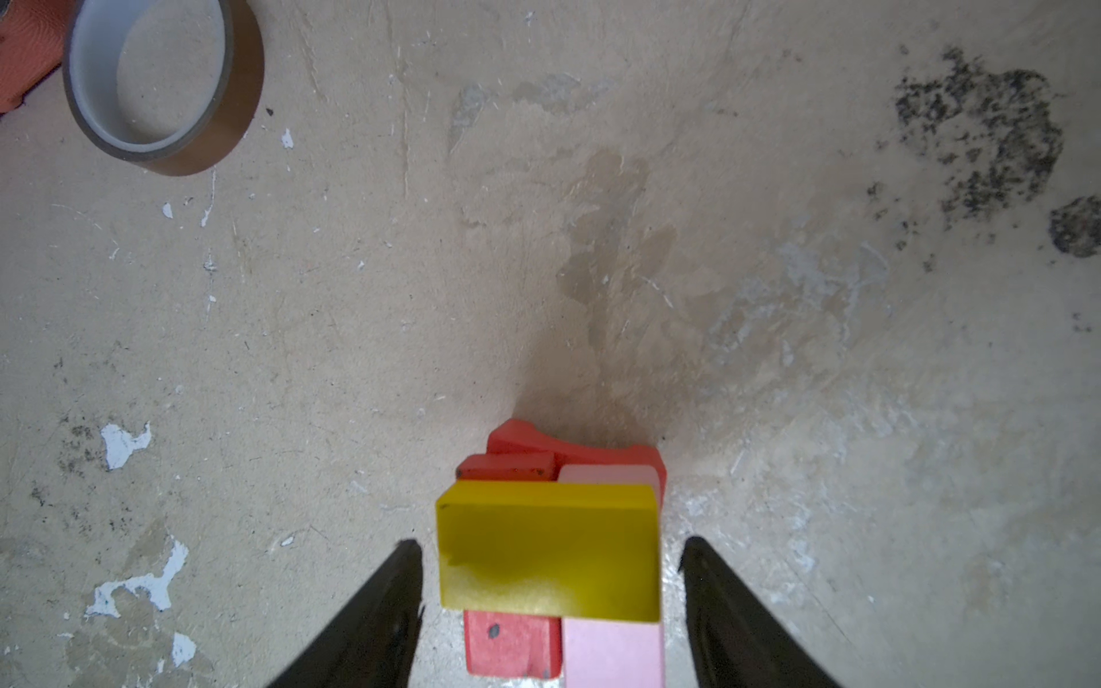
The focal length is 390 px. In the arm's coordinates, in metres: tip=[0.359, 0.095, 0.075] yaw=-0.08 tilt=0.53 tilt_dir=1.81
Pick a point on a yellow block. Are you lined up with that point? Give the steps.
Yellow block: at (545, 548)
Spot straight below the gripper: (549, 551)
Error right in the picture ≈ -0.002 m
Error up in the picture ≈ 0.001 m
Picture right, in the arm's axes = (cos(yaw), sin(yaw)) = (cos(-0.08), sin(-0.08)) = (0.997, -0.080)
Picture up, in the arm's axes = (-sin(yaw), cos(yaw)) = (0.080, 0.997)
Move = error right · picture right + error up · picture up = -0.002 · (0.997, -0.080) + 0.001 · (0.080, 0.997) = (-0.002, 0.001) m
Goal = tip + move = (0.359, 0.095) + (-0.002, 0.001) = (0.357, 0.096) m
Length of the move = √((-0.002)² + 0.001²) = 0.002 m
Lined up (within 0.02 m)? 0.002 < 0.02, so yes
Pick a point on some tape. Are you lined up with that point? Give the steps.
Tape: at (178, 156)
Spot straight below the gripper: (549, 551)
Error right in the picture ≈ -0.177 m
Error up in the picture ≈ 0.132 m
Picture right, in the arm's axes = (cos(yaw), sin(yaw)) = (cos(-0.08), sin(-0.08)) = (0.997, -0.080)
Picture up, in the arm's axes = (-sin(yaw), cos(yaw)) = (0.080, 0.997)
Move = error right · picture right + error up · picture up = -0.177 · (0.997, -0.080) + 0.132 · (0.080, 0.997) = (-0.166, 0.146) m
Goal = tip + move = (0.359, 0.095) + (-0.166, 0.146) = (0.193, 0.241) m
Length of the move = √((-0.166)² + 0.146²) = 0.221 m
Lined up (within 0.02 m)? 0.221 ≥ 0.02, so no
